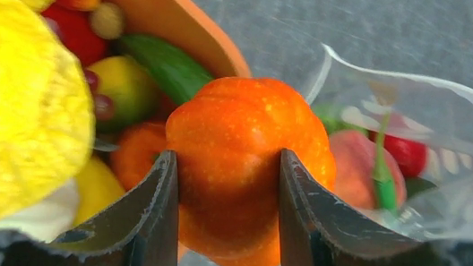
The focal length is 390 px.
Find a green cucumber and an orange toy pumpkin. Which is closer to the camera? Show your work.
Green cucumber: at (178, 73), depth ≈ 25.1 cm
Orange toy pumpkin: at (247, 117), depth ≈ 13.9 cm
Comparison: 13.9 < 25.1
Answer: orange toy pumpkin
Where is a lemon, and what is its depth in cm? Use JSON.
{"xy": [99, 189], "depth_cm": 25.9}
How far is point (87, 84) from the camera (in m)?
0.260
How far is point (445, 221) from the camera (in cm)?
23.0
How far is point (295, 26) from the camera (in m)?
0.458
